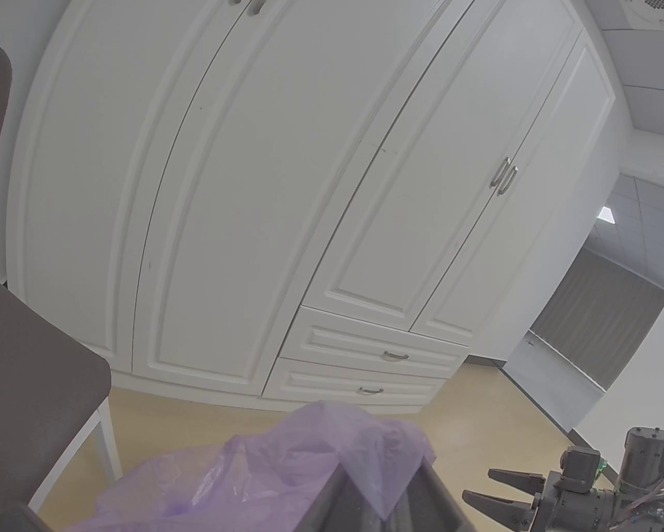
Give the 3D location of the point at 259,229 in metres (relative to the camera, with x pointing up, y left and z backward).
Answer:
(0.084, 0.164, -0.612)

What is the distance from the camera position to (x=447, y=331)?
930 millimetres

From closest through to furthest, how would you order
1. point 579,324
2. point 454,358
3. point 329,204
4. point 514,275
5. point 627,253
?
point 329,204, point 514,275, point 454,358, point 627,253, point 579,324

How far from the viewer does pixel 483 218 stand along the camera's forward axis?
29.89 inches

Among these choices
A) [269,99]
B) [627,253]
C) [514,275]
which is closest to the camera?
[269,99]

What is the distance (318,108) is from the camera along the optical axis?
21.07 inches

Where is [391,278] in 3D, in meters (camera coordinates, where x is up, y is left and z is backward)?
(-0.034, -0.170, -0.762)

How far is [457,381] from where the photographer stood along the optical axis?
1.628 m

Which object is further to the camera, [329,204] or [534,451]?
[534,451]

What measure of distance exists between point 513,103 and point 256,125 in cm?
70.4

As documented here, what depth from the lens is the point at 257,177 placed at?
566 millimetres

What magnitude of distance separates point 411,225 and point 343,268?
0.713ft

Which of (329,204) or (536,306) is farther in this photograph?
(536,306)

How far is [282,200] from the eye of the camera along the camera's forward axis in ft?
1.964

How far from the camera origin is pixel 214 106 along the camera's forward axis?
1.592ft

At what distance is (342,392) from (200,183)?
791 millimetres

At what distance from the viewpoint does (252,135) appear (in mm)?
529

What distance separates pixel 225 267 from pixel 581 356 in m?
6.802

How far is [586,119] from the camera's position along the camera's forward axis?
2.232 feet

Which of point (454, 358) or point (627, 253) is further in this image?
point (627, 253)

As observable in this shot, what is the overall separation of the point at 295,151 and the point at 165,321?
511 millimetres

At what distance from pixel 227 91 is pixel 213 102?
34 mm

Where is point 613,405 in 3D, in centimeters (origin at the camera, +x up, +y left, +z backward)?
(-103.9, -214.4, -116.2)
